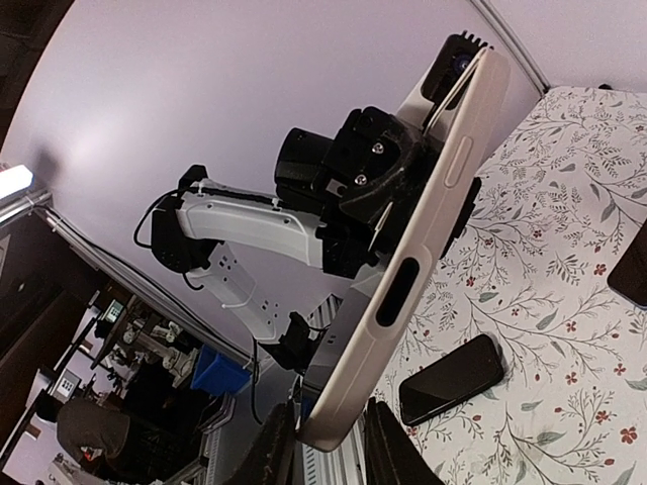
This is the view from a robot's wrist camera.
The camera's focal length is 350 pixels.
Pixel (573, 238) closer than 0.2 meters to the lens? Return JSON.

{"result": false}

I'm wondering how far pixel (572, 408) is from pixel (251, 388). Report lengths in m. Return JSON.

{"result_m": 0.756}

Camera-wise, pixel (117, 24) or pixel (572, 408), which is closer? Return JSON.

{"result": "pixel (572, 408)"}

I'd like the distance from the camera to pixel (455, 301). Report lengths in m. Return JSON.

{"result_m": 0.498}

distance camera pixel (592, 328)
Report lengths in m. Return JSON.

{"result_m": 0.287}

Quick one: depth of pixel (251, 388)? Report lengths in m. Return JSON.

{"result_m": 0.830}

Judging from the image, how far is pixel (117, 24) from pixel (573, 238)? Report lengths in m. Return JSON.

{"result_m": 0.898}

